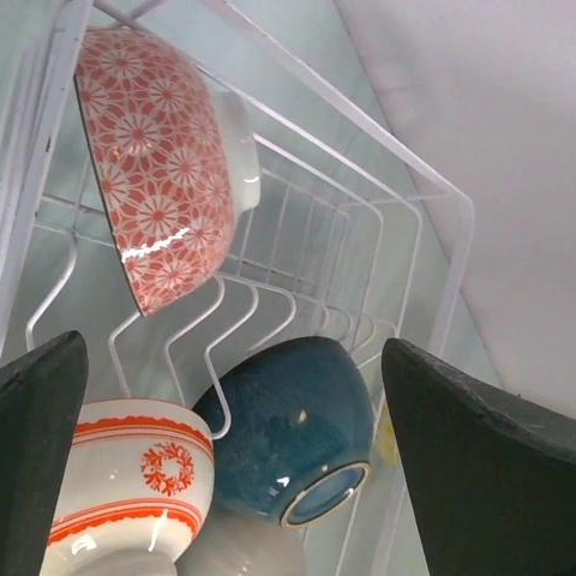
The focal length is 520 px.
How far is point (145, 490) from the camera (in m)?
0.200
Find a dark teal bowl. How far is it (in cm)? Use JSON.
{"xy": [295, 444], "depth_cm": 26.8}
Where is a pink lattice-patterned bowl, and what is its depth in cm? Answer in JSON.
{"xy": [168, 131], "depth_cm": 16.2}
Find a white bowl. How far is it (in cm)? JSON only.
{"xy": [137, 486], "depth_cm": 19.8}
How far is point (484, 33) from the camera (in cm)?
35.7
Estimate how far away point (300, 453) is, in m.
0.268
